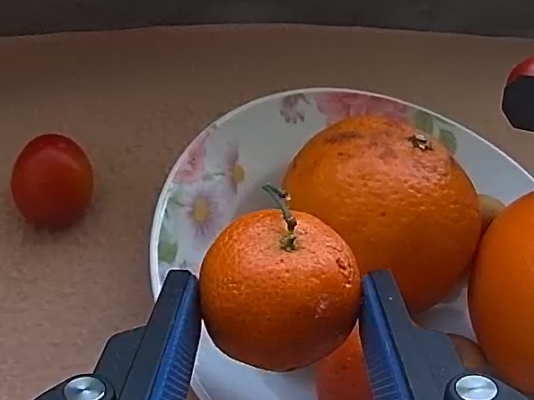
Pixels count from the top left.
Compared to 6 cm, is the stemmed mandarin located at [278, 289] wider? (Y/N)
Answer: N
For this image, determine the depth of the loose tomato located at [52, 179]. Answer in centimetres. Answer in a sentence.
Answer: It's roughly 17.3 cm from the lens.
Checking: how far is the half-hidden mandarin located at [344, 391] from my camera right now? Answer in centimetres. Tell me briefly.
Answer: Estimated at 14.1 cm.
